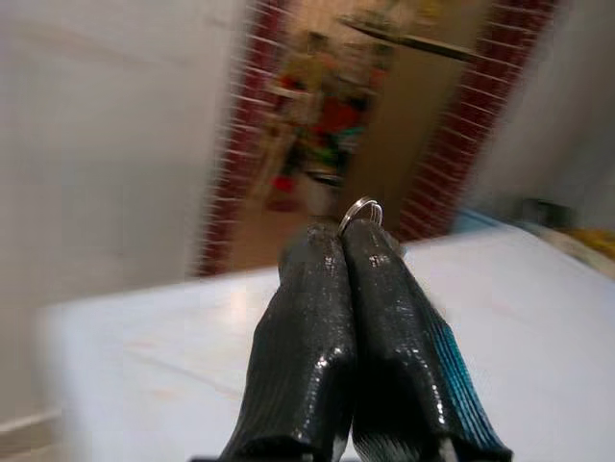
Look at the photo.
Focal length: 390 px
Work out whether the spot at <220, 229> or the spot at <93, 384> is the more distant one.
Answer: the spot at <220, 229>
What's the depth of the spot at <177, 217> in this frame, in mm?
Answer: approximately 792 mm
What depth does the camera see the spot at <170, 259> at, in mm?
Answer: approximately 829 mm
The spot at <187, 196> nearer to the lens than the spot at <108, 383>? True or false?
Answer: false
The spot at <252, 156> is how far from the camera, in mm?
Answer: approximately 799 mm
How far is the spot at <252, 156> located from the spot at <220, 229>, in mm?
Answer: approximately 168 mm
